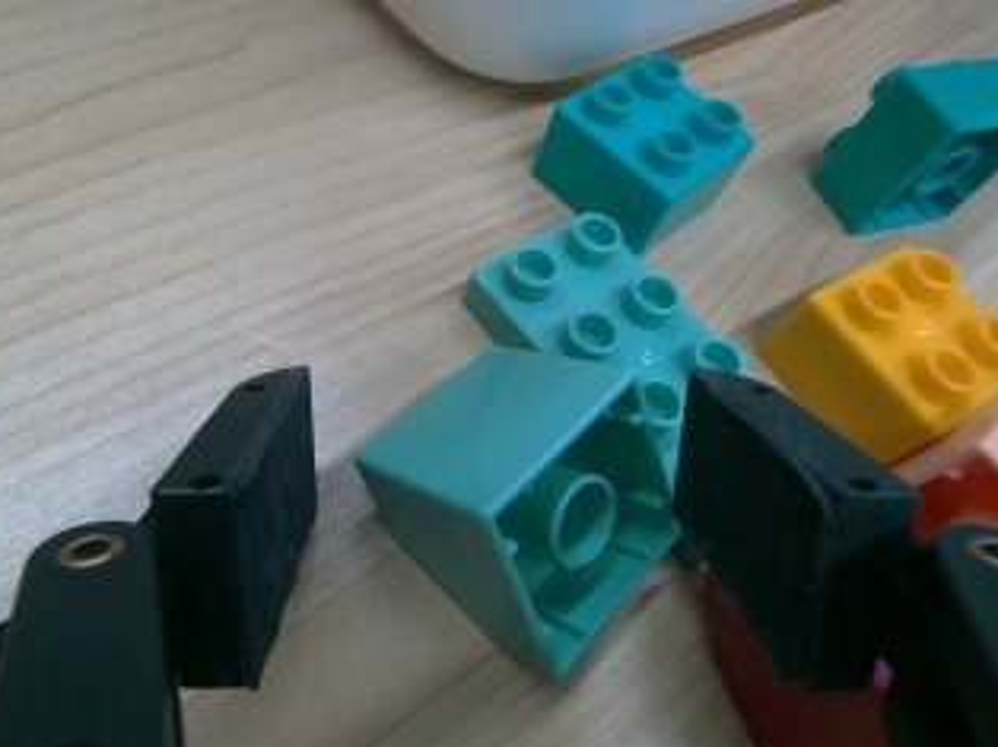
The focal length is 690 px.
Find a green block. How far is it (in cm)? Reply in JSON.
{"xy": [478, 500], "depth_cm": 7.2}
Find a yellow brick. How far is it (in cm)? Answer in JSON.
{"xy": [891, 354], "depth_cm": 12.0}
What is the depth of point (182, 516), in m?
0.07
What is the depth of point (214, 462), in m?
0.07
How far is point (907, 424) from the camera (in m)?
0.12
